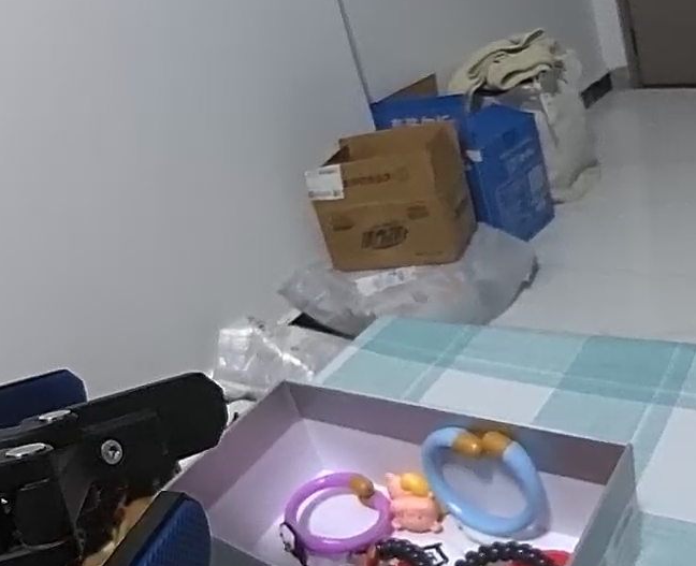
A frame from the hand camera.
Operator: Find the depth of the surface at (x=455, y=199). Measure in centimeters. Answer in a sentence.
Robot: The estimated depth of the surface at (x=455, y=199) from the camera is 121.3 centimeters.
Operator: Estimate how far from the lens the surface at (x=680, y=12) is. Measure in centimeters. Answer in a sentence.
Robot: Along the camera's viewing axis, the surface at (x=680, y=12) is 210.7 centimeters out.
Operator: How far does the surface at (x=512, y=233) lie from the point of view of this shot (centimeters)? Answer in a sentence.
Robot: The distance between the lens and the surface at (x=512, y=233) is 142.3 centimeters.
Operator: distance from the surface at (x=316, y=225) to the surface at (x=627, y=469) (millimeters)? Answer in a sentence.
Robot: The surface at (x=627, y=469) lies at a distance from the surface at (x=316, y=225) of about 1180 millimeters.
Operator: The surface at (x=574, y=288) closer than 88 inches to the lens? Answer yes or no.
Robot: Yes
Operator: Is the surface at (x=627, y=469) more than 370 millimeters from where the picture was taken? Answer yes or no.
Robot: No
